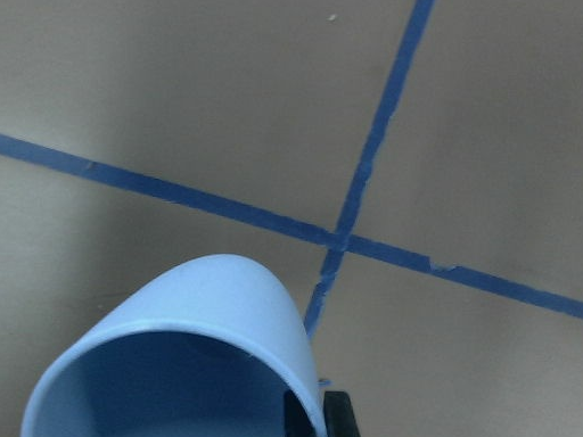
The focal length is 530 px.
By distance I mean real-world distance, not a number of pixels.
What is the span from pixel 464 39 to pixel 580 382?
0.22 m

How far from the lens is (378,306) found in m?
0.30

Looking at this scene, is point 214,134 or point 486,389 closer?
point 214,134

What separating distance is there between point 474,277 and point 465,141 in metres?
0.08

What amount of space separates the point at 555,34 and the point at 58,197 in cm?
27.2

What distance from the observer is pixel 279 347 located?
134 millimetres

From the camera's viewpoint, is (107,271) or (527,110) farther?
(527,110)

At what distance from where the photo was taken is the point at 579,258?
12.26 inches

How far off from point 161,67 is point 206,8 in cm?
3.6

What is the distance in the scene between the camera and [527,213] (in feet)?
0.99

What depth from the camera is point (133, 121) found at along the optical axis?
0.26 m

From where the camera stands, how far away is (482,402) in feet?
1.04

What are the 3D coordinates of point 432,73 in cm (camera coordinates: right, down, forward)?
(7.3, -7.5, 28.0)

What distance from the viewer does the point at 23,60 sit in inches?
9.88

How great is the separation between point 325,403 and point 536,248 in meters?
0.21

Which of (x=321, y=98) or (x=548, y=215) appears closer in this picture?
(x=321, y=98)

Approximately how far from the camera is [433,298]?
0.988 feet

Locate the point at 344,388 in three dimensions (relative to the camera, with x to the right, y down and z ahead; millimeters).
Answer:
(30, 98, 302)

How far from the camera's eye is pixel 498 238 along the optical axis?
302 millimetres

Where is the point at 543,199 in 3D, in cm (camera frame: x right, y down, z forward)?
(14.1, -1.0, 30.2)

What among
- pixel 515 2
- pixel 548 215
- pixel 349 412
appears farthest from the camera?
pixel 548 215

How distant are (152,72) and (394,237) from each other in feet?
0.50

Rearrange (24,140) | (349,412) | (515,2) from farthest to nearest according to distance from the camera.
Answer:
(515,2)
(24,140)
(349,412)
